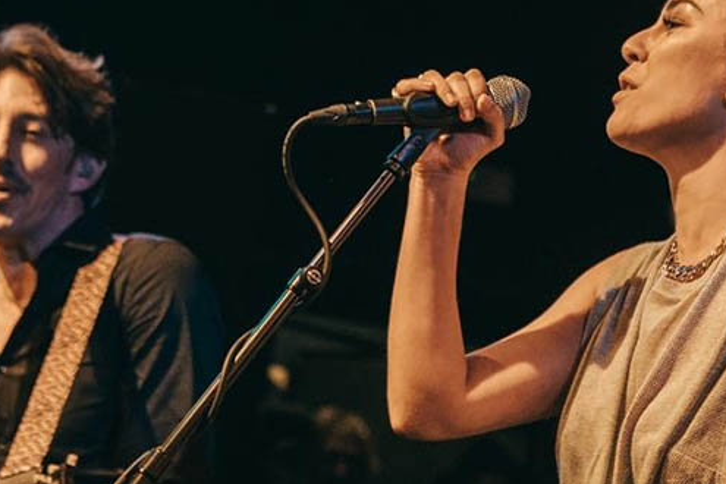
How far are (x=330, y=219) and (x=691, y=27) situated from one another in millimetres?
3595

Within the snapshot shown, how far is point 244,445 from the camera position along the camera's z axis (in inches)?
240

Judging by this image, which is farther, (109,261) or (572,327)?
(109,261)

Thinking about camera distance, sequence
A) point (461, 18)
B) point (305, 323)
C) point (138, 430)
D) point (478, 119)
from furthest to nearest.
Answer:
point (305, 323)
point (461, 18)
point (138, 430)
point (478, 119)

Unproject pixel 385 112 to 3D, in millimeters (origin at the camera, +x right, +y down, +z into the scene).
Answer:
(35, -206, 1991)

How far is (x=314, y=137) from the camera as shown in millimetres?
5799

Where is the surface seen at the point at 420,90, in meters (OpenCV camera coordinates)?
(0.09, -0.25, 2.06)

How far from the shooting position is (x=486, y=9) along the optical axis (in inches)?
206

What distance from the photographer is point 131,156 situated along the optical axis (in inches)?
221

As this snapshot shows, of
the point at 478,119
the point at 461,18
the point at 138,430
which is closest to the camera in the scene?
the point at 478,119

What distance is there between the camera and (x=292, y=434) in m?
6.27

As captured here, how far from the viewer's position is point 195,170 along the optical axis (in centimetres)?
576

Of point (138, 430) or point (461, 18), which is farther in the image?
point (461, 18)

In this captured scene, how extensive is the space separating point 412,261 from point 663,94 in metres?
0.53

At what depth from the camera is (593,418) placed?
2.12m

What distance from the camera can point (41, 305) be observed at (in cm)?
317

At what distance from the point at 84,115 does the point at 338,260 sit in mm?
2850

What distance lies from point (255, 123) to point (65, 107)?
2.35 m

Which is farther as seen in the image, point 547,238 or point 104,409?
point 547,238

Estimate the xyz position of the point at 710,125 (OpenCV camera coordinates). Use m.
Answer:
(0.60, -0.20, 2.19)

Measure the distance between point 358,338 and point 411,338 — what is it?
166 inches

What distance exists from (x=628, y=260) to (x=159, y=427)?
3.74 feet

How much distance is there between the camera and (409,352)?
2.24 metres
